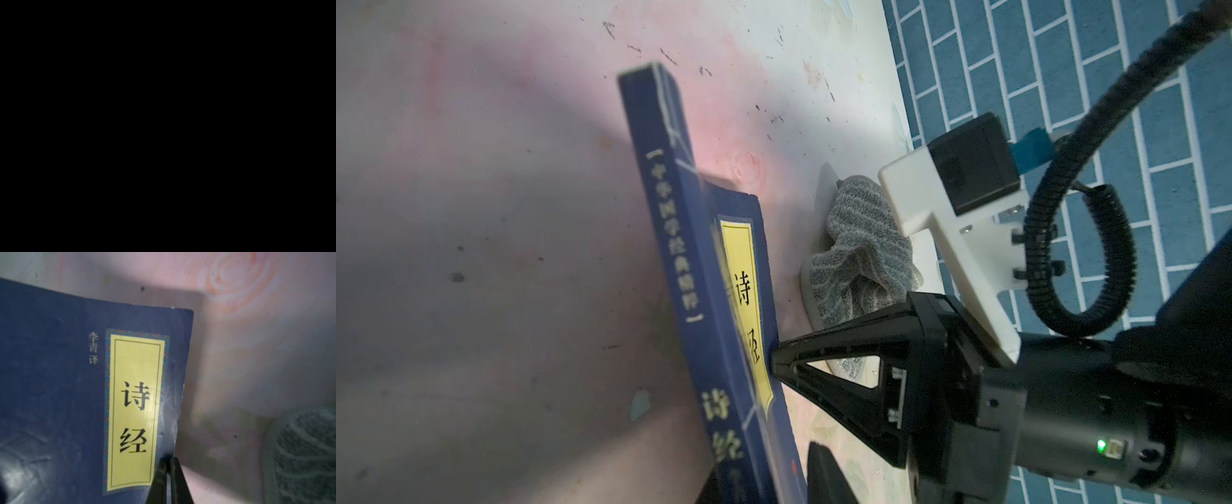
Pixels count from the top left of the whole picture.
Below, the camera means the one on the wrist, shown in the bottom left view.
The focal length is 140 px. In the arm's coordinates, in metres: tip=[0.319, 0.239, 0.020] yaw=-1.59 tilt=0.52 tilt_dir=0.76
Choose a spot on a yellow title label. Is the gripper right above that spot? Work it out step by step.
Yellow title label: at (133, 409)
Where the gripper would land: (168, 453)
Offset right in the image ≈ -0.011 m
Offset up in the image ≈ 0.038 m
Image right, in the arm's axes = (cos(yaw), sin(yaw)) = (cos(-1.59), sin(-1.59)) = (-0.019, -1.000)
Image up, in the arm's axes = (-sin(yaw), cos(yaw)) = (1.000, -0.019)
Move = offset right · image right + offset up · image up = -0.011 · (-0.019, -1.000) + 0.038 · (1.000, -0.019) = (0.038, 0.010) m
Goal = tip + move = (0.319, 0.239) + (0.038, 0.010) = (0.357, 0.249) m
Length of the move = √(0.038² + 0.010²) = 0.039 m
Lined up (within 0.02 m)? 0.039 ≥ 0.02, so no
